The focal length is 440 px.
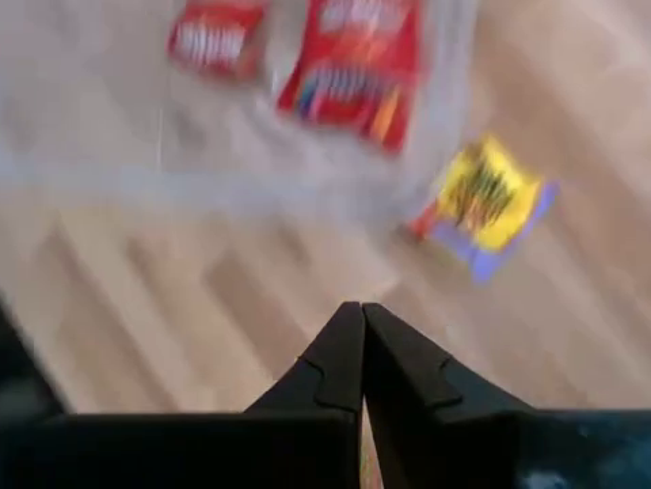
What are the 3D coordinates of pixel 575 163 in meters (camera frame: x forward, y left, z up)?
(0.298, -0.170, 0.055)

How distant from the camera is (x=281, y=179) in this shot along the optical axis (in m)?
0.341

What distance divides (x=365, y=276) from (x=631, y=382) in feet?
0.645

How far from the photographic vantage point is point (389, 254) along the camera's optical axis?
328mm

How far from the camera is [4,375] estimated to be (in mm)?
397

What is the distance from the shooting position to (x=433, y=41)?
313 mm

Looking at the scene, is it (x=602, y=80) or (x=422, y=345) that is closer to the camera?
(x=422, y=345)

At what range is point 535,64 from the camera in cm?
30.0

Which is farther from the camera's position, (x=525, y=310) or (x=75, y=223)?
(x=75, y=223)

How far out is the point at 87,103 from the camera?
37.1 centimetres

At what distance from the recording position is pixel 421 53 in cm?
31.5

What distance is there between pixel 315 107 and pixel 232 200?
3.80 inches

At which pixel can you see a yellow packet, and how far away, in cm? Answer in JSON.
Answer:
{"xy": [486, 201], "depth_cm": 30.8}

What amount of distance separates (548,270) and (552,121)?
10.3cm

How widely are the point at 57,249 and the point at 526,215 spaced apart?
38.4cm

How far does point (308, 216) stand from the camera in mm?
339

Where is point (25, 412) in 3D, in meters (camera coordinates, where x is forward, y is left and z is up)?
(0.393, 0.273, -0.152)

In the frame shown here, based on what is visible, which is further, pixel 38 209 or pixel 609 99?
pixel 38 209
